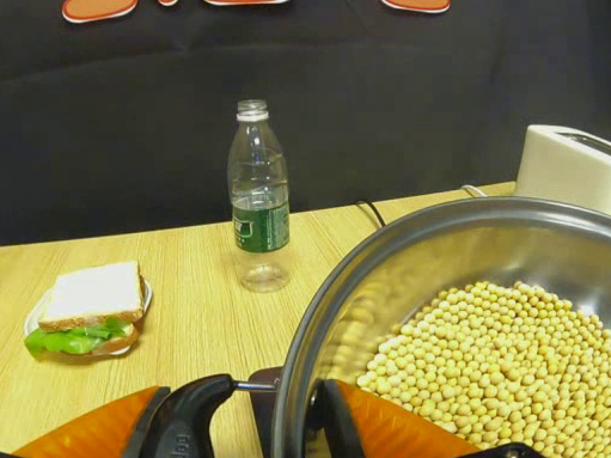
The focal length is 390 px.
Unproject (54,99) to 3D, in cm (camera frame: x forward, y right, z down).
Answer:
(46.7, -38.3, -22.7)

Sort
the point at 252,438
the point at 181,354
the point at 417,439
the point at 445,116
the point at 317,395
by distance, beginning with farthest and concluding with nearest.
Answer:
the point at 445,116 > the point at 181,354 > the point at 252,438 > the point at 317,395 > the point at 417,439

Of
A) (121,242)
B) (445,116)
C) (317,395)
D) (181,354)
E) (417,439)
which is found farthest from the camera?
(445,116)

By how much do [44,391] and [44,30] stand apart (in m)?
0.557

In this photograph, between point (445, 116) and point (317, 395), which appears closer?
point (317, 395)

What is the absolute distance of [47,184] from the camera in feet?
1.762

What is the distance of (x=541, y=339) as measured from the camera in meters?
0.189

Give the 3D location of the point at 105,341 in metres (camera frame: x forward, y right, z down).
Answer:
(0.295, -0.173, 0.119)

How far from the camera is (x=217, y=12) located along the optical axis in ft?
1.540

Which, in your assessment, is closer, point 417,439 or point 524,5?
point 417,439

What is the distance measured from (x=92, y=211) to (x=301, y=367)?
0.596 m

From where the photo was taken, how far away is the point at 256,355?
0.329 meters

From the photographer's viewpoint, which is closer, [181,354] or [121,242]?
[181,354]

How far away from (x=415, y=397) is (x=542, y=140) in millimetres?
423

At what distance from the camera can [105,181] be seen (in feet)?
1.857

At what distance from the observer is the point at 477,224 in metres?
0.208

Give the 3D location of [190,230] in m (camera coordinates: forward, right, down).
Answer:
(0.543, -0.168, 0.003)

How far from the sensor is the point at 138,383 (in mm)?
285

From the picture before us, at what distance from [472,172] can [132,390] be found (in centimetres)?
75.1

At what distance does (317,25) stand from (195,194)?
376 mm

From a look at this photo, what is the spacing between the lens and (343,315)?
6.35 inches

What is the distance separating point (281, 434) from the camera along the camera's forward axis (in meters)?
0.102

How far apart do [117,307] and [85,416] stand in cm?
24.4
